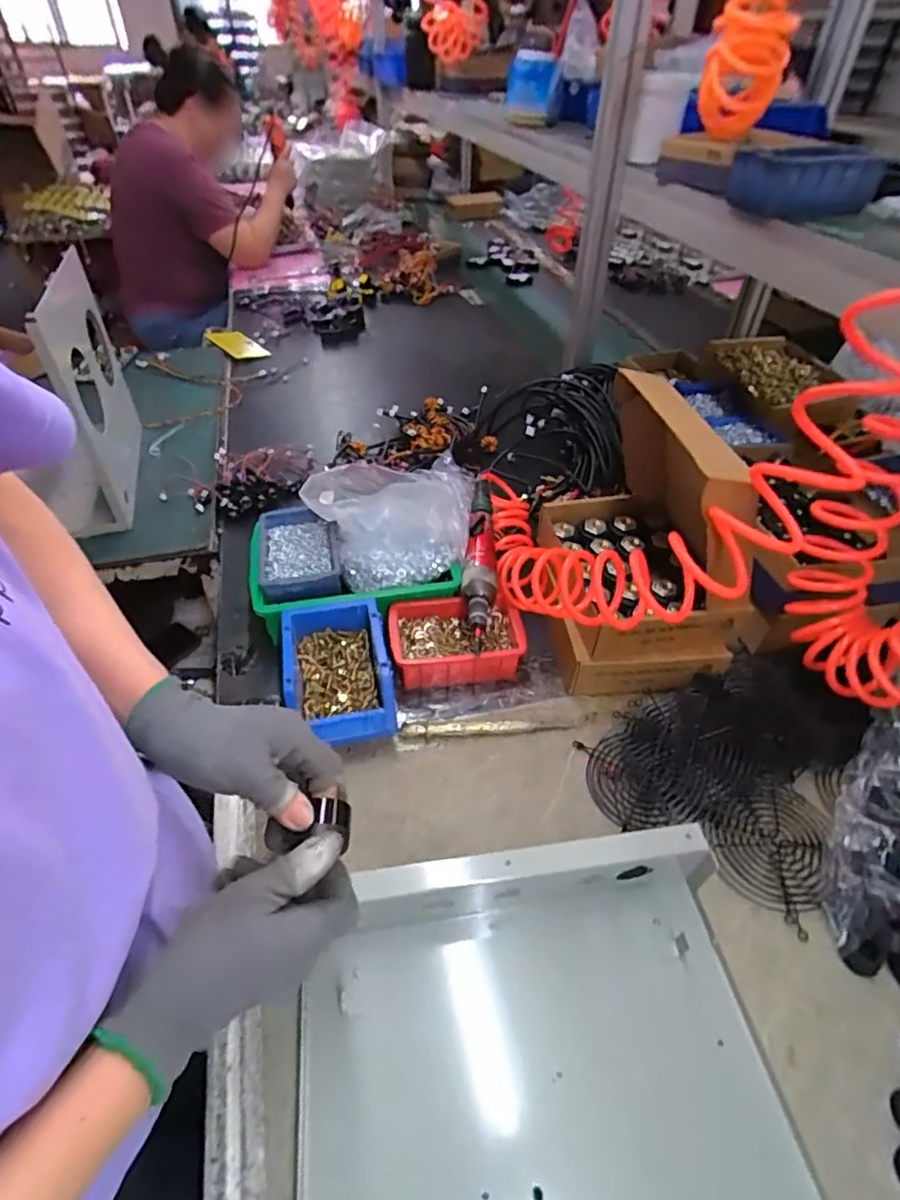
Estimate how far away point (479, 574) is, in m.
0.71
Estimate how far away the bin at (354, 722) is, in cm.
63.1
